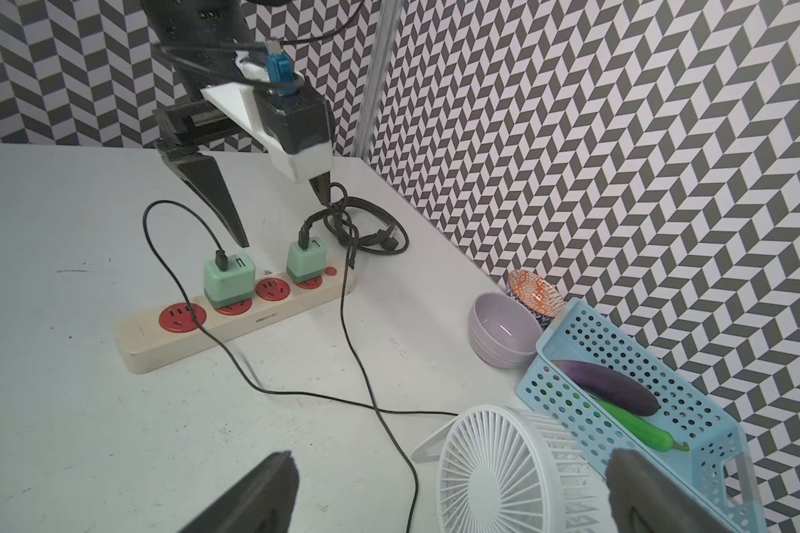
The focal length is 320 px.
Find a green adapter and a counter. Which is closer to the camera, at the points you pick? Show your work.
Green adapter: at (228, 279), depth ~ 34.3 cm
Counter: at (48, 375), depth ~ 27.1 cm
Compare the depths: 27.1 < 34.3
Closer: counter
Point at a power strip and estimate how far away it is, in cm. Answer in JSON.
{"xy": [257, 319], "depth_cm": 37.2}
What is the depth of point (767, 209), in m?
0.402
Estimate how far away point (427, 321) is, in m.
0.508
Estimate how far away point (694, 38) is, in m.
0.418
